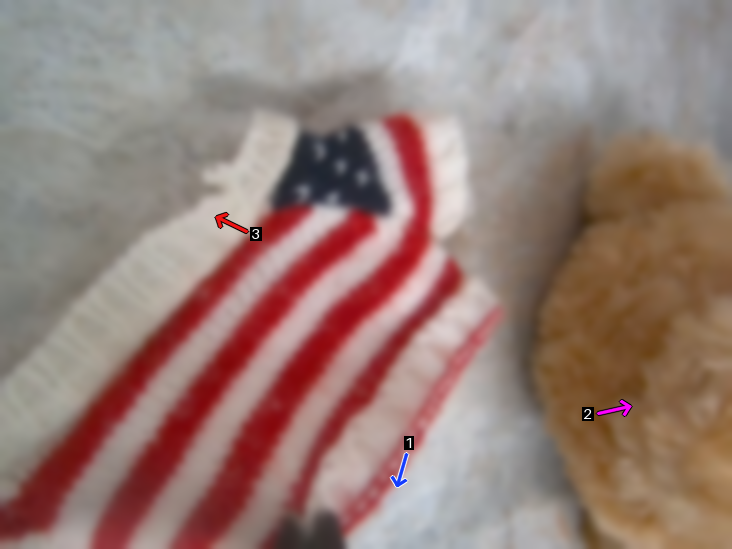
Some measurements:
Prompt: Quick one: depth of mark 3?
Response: Roughly 108 mm from the viewpoint.

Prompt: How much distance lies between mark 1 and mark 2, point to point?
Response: Roughly 89 mm in a straight line.

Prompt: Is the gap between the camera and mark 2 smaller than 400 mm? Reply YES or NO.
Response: YES.

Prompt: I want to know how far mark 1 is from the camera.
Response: That's 181 mm.

